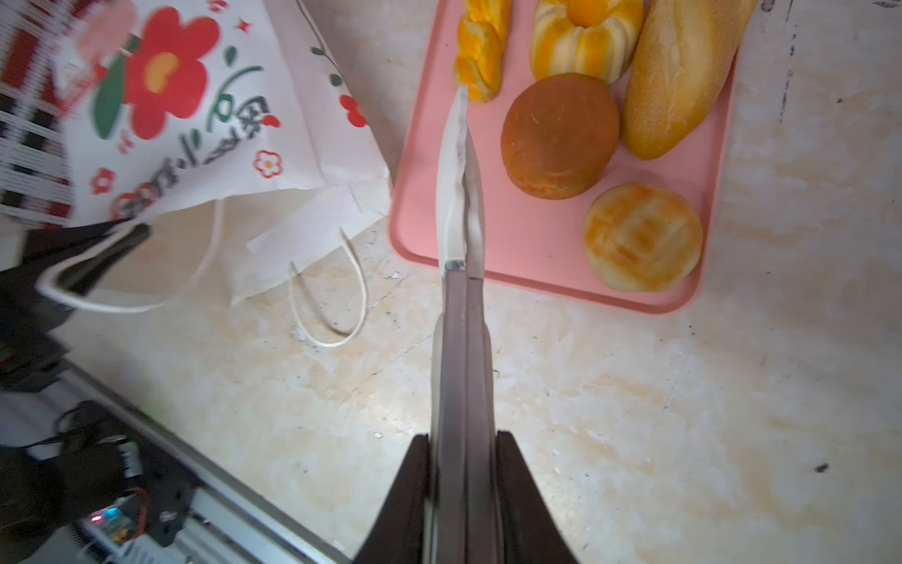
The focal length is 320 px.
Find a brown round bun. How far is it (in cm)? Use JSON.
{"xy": [559, 137], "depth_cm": 23.9}
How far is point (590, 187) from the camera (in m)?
0.263
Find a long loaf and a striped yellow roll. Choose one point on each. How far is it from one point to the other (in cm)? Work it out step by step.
Long loaf: at (684, 73), depth ~ 22.5 cm
Striped yellow roll: at (641, 236), depth ~ 21.8 cm
Difference across the image ~ 11.5 cm
Depth difference = 22.5 - 21.8 = 0.7 cm
Straight-line distance = sqrt(difference across the image**2 + depth difference**2) = sqrt(11.5**2 + 0.7**2) = 11.5 cm
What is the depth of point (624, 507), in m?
0.244
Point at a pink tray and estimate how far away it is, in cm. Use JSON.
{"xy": [537, 234], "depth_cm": 28.2}
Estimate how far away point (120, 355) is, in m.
0.388
